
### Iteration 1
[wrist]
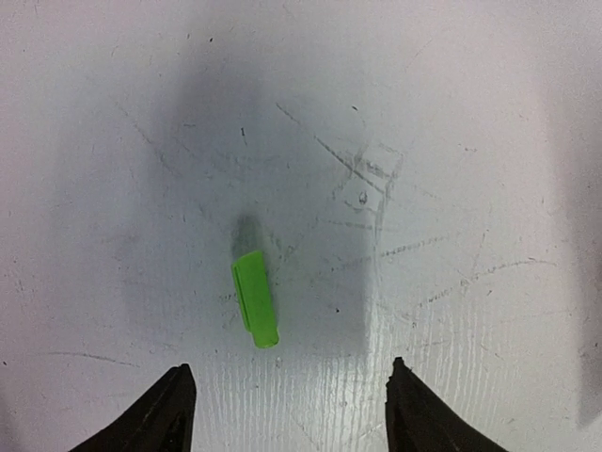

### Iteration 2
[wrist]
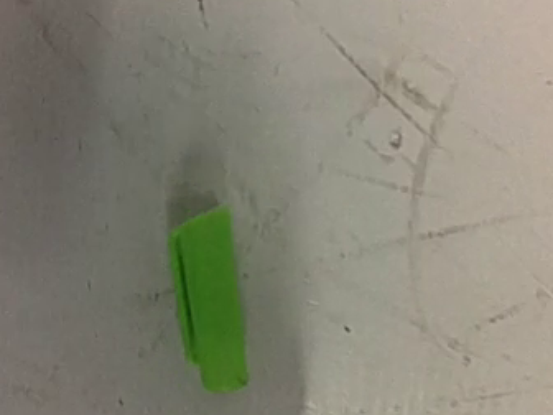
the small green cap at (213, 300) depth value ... 13 centimeters.
